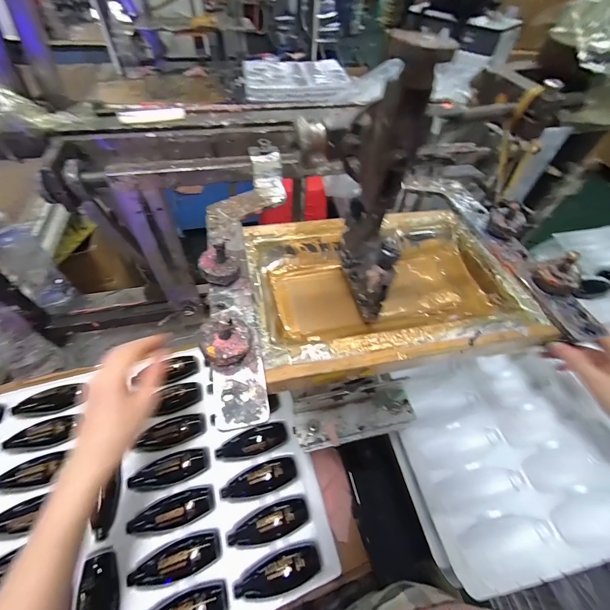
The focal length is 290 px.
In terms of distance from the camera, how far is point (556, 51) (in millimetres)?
215

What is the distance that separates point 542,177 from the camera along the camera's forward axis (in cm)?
53.0

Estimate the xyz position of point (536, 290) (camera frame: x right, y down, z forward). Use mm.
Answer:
(197, -13, 251)

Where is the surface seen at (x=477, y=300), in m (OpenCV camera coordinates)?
(0.159, -0.005, 0.272)

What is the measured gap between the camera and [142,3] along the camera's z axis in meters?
1.34

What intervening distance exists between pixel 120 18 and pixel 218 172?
71.53 inches

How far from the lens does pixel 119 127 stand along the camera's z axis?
1.015ft

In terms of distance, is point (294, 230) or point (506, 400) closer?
point (294, 230)

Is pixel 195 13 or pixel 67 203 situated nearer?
pixel 67 203

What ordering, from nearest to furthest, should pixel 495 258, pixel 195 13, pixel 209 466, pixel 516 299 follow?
pixel 516 299
pixel 495 258
pixel 209 466
pixel 195 13

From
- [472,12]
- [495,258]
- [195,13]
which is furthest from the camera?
[472,12]

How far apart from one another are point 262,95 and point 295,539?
1.64m

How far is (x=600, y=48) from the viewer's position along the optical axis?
193mm

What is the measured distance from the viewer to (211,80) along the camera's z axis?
4.661ft

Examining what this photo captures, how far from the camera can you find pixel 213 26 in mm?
1278

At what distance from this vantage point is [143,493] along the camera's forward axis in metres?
0.40

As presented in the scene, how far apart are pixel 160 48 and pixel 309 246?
1.94 meters

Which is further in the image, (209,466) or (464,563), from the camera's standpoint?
(209,466)

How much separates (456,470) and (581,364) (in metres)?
0.19

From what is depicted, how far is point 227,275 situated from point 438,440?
35.4 centimetres

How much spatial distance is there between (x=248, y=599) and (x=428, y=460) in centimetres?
26.9

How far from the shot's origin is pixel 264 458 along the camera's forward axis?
0.43m

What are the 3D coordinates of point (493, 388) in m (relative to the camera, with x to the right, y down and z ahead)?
(0.277, 0.122, 0.433)
